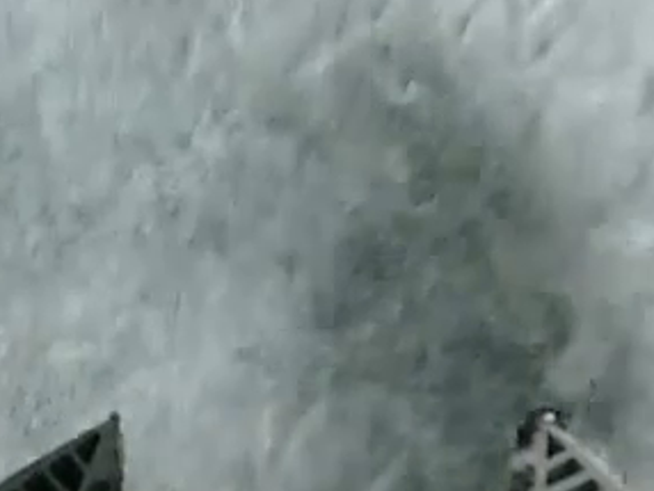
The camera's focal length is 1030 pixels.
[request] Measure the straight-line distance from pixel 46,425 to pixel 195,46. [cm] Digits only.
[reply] 9.4
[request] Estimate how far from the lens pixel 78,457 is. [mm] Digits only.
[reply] 119
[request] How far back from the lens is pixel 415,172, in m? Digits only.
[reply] 0.251
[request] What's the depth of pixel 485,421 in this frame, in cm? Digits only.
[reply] 24.8
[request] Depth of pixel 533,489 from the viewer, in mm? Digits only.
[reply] 112
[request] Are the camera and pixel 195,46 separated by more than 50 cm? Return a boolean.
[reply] False
